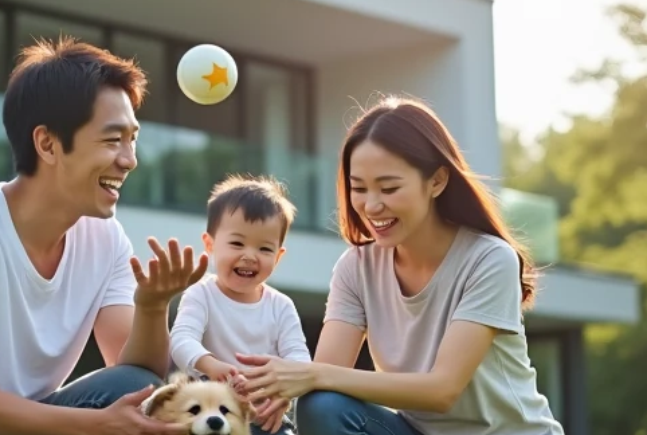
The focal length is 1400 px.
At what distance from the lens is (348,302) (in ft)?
16.0

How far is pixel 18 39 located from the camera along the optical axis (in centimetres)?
1711

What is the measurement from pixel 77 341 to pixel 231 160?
41.5ft

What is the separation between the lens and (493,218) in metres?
4.55

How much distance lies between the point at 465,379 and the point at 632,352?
1214 inches

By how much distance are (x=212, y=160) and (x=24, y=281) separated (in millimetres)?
12723

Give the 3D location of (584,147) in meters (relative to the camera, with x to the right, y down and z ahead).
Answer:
(5.49, -1.47, 30.30)

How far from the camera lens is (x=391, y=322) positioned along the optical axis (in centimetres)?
469

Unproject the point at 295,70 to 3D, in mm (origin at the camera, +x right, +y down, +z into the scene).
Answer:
(-408, -2134, 20543)

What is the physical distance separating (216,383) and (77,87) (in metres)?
1.07

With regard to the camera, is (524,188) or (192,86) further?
(524,188)

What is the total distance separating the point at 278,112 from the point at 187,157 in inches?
147

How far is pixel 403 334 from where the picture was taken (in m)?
4.63

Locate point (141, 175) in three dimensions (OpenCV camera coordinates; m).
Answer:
(-2.09, -0.49, 16.04)

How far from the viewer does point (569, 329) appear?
881 inches

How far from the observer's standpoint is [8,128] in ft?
14.0

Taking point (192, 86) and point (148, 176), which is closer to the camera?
point (192, 86)

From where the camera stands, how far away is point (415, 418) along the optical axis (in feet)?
15.4

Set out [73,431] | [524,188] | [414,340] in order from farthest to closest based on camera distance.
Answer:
[524,188] → [414,340] → [73,431]

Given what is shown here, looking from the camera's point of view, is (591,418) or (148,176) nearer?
(148,176)

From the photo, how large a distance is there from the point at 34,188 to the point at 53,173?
98 millimetres

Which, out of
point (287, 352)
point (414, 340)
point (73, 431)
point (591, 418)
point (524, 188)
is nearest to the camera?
point (73, 431)

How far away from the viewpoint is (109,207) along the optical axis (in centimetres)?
431
